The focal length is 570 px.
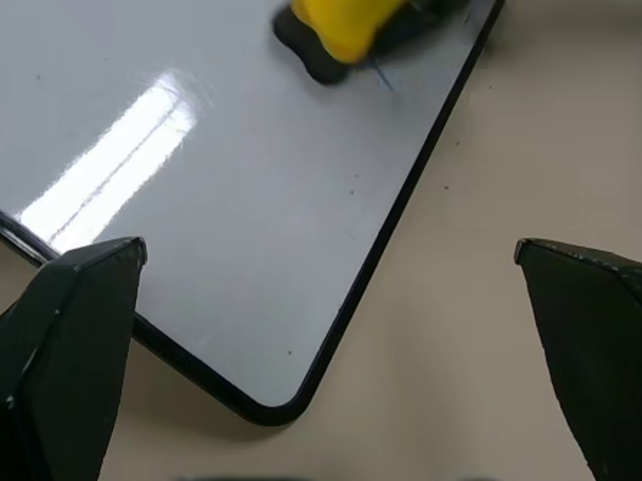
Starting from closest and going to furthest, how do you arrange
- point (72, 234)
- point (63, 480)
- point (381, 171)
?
1. point (63, 480)
2. point (72, 234)
3. point (381, 171)

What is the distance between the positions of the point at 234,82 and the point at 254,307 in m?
0.07

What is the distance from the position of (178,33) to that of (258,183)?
5.6 cm

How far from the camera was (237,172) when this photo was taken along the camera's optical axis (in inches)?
6.61

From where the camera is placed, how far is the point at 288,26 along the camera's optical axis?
19.7 centimetres

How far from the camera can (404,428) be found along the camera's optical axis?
14.9cm

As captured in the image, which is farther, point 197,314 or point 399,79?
point 399,79

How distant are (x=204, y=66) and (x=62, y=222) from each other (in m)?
0.07

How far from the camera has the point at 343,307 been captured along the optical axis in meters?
0.17

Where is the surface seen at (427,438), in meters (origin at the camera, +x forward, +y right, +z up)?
(0.146, 0.027, -0.050)

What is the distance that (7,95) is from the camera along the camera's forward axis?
0.14 metres

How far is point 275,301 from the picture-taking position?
0.524 feet

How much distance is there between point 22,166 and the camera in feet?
0.44

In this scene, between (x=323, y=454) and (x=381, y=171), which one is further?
(x=381, y=171)

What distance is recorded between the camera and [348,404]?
0.15 meters

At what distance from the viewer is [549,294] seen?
9.7 cm

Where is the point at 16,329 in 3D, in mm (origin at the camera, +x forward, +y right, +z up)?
(64, -35, -10)

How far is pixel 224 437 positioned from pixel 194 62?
112 millimetres

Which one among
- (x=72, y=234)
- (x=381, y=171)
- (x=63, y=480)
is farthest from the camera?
(x=381, y=171)

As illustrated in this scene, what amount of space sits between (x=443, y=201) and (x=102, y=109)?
11.4cm

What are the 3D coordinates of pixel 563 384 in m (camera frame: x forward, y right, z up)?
(0.092, 0.038, -0.023)

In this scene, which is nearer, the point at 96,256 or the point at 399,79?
the point at 96,256

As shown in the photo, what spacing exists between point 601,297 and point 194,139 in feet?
0.39
